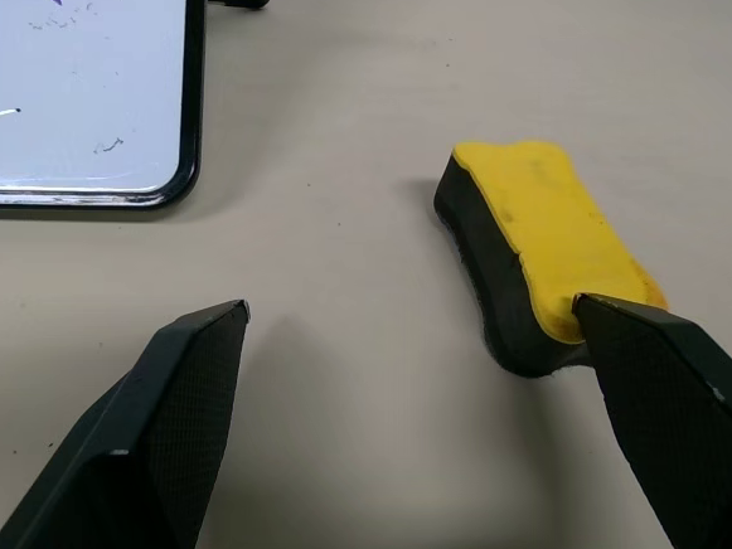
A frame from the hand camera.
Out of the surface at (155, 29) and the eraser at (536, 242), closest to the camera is the eraser at (536, 242).
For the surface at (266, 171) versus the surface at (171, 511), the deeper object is the surface at (266, 171).
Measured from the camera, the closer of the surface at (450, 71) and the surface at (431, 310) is the surface at (431, 310).
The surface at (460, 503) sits 0.096 meters from the camera.
